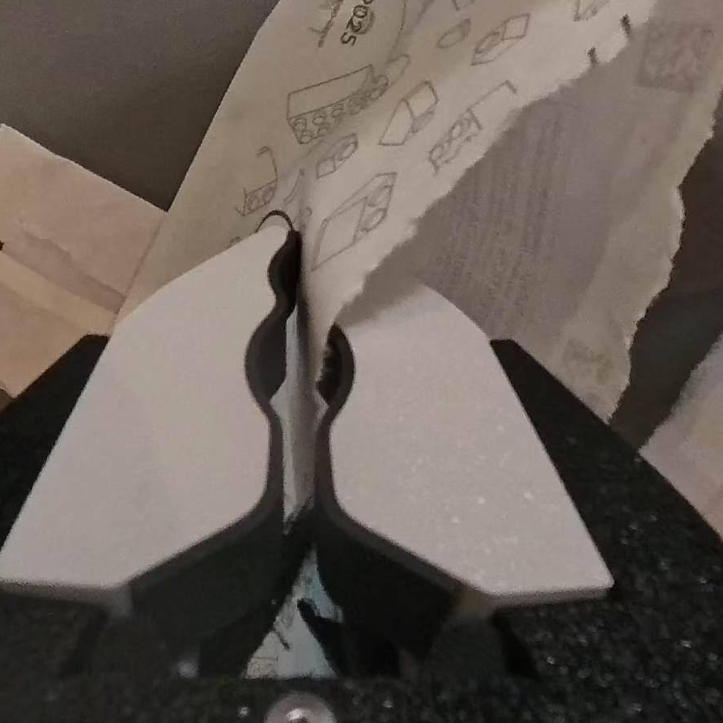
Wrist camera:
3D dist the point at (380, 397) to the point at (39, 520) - 4.3 cm
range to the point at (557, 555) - 7.3 cm
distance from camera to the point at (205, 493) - 7.4 cm
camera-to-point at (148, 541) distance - 6.9 cm
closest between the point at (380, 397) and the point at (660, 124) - the point at (380, 397)
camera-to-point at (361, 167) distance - 10.9 cm
